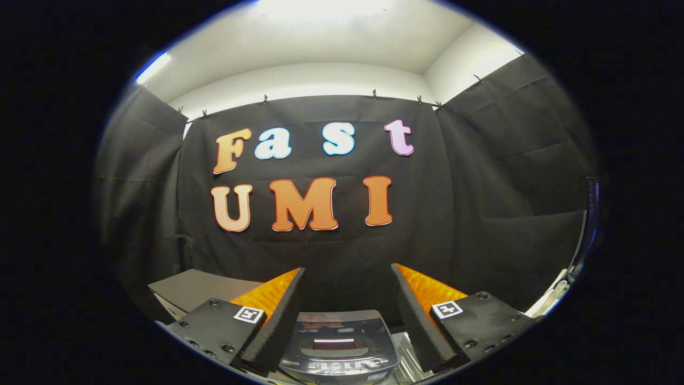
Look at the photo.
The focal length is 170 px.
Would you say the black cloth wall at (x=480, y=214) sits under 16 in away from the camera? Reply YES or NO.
NO.

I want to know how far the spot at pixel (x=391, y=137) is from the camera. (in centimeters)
104.7 cm.

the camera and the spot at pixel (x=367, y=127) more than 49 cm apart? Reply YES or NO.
YES.

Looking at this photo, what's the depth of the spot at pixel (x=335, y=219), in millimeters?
939 mm.

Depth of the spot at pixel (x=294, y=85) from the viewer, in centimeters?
116.6 cm.

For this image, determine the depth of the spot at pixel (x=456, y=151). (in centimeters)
97.5 cm.

